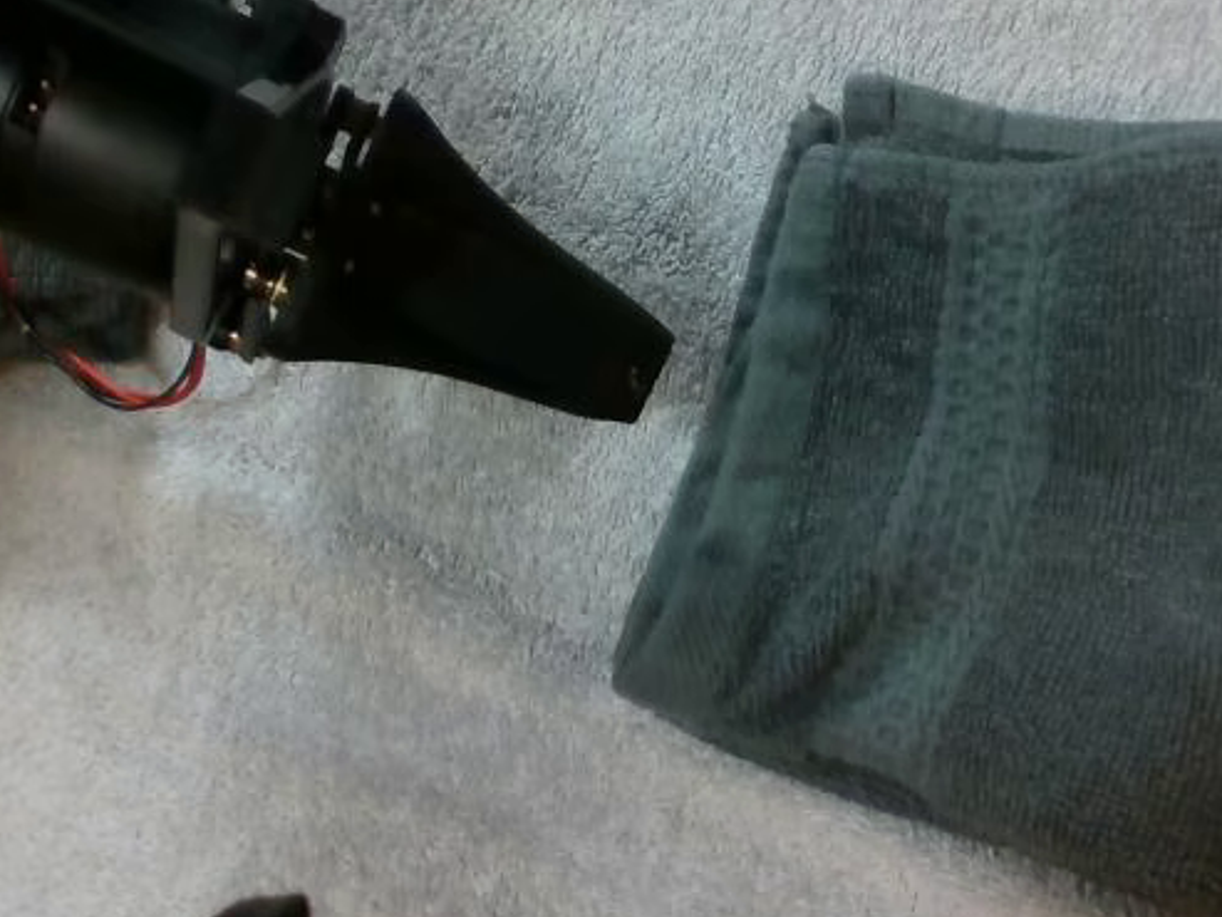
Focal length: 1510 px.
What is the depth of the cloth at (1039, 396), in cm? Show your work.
Physical size ≈ 15.4 cm
Endpoints: (928, 819), (1111, 125)
Apparent size = √((1111 - 928)² + (819 - 125)²) = 718 px
Depth = focal length × physical size / apparent size = 1510 × 15.4 / 718 = 32.4 cm
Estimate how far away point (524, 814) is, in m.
0.367
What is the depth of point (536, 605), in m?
0.377
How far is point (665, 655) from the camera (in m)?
0.348
